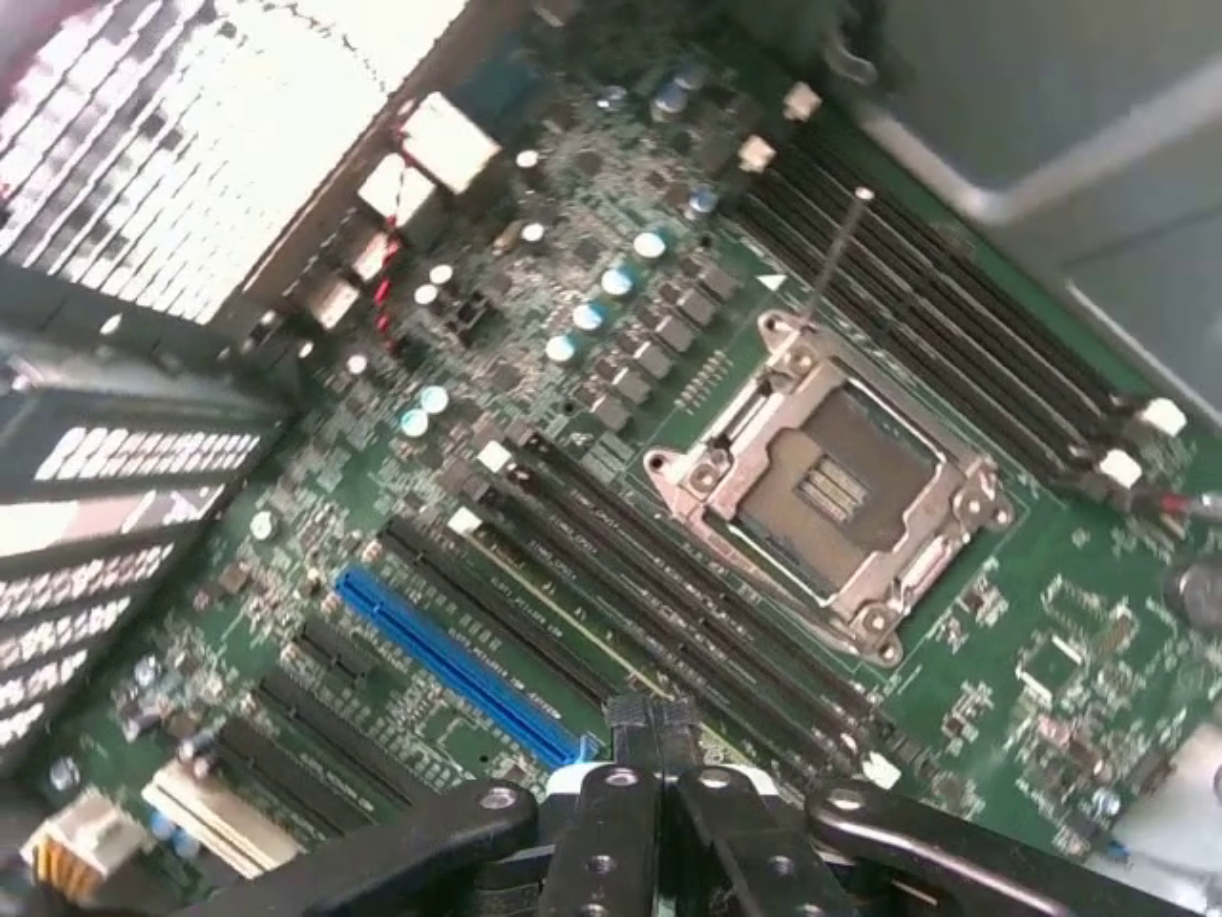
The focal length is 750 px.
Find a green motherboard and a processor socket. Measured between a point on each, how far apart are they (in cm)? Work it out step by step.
Green motherboard: pixel (1041, 696), depth ≈ 23.9 cm
Processor socket: pixel (825, 486), depth ≈ 23.3 cm
Difference in the image plane ≈ 9.8 cm
Depth difference = 23.9 − 23.3 = 0.6 cm
Straight-line distance = √(difference in the image plane² + depth difference²) = √(9.8² + 0.6²) = 9.8 cm
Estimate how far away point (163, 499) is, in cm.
19.3
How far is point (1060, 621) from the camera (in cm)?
23.8
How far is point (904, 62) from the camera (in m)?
0.203
